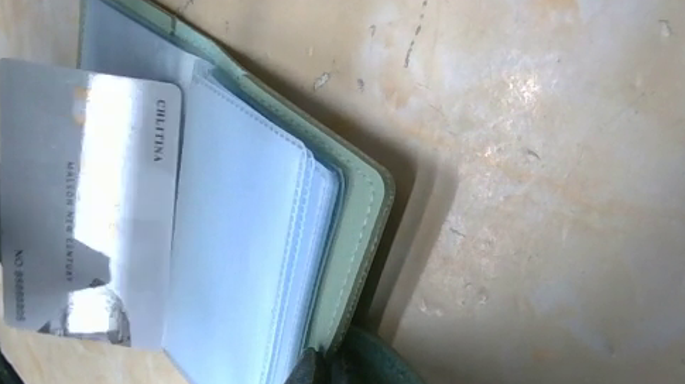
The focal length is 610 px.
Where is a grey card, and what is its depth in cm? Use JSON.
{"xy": [88, 123], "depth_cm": 17.5}
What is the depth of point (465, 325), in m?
0.13
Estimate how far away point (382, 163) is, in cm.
13.5
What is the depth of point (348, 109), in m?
0.14
